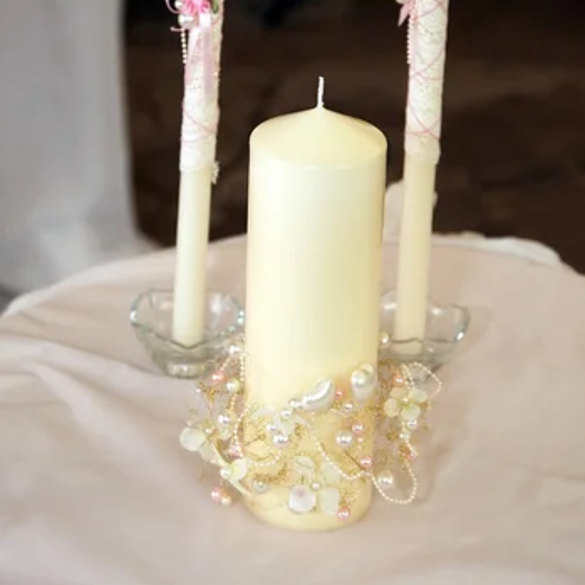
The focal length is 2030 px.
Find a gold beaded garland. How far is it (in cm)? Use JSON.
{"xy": [315, 441], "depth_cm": 84.8}
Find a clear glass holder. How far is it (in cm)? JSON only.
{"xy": [176, 352], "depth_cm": 96.4}
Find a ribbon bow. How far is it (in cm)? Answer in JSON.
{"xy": [198, 24], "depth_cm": 91.9}
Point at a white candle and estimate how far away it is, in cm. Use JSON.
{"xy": [198, 86], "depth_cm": 93.1}
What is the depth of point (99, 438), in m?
0.906
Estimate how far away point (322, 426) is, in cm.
84.7
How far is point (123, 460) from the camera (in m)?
0.892
